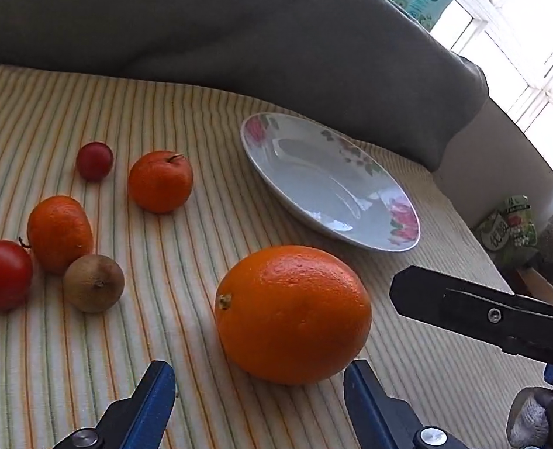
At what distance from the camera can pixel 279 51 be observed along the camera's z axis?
355 mm

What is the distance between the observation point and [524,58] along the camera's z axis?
4.554 feet

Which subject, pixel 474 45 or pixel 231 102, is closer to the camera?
pixel 231 102

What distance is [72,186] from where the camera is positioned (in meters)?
0.196

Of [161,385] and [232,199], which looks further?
[232,199]

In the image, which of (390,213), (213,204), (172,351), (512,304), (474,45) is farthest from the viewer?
(474,45)

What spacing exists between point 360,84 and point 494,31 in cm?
140.6

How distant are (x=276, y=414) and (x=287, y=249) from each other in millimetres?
77

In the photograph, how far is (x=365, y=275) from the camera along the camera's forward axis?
0.872ft

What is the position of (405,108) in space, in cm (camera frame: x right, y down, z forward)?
(17.7, -16.4, 45.6)

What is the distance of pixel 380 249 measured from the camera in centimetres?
24.5

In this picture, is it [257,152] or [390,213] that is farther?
[390,213]

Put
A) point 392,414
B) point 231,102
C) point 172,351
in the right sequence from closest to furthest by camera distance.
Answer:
point 392,414
point 172,351
point 231,102

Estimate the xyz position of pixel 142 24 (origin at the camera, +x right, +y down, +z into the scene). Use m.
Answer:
(-0.118, -0.189, 0.278)

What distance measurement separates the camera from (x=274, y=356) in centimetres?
13.7

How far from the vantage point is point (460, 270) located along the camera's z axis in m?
0.368

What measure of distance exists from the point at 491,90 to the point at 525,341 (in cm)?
191.9

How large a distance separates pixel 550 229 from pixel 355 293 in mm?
1232

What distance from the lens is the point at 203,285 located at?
0.625 ft

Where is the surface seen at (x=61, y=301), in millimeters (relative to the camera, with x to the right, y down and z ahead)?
(-99, 33, 142)

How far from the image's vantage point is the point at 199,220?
0.228 m

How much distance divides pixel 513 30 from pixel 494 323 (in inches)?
71.73

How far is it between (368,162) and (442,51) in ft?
0.715
